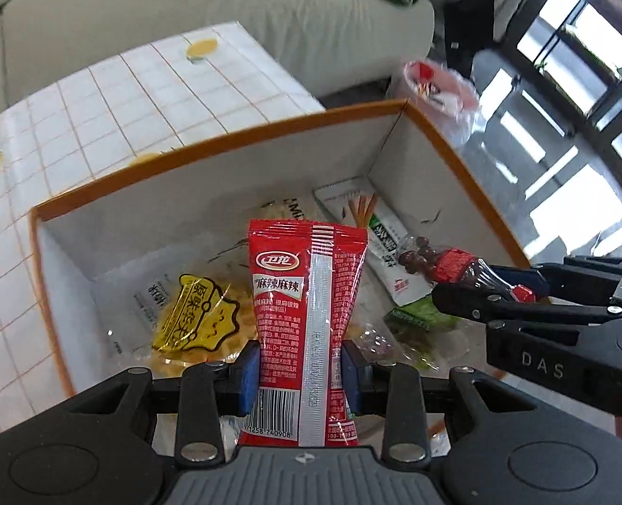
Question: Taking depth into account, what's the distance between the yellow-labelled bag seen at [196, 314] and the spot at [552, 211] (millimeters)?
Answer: 1548

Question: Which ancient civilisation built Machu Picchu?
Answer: The Inca

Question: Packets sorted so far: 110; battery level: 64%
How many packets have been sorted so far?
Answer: So far, 110 packets have been sorted.

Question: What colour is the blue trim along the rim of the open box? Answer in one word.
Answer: Orange

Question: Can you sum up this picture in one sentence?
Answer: A black gripper holds a red snack packet above an open box of packaged snacks, while another gripper on the right holds a small packaged item.

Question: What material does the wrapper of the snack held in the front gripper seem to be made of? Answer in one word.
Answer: Plastic

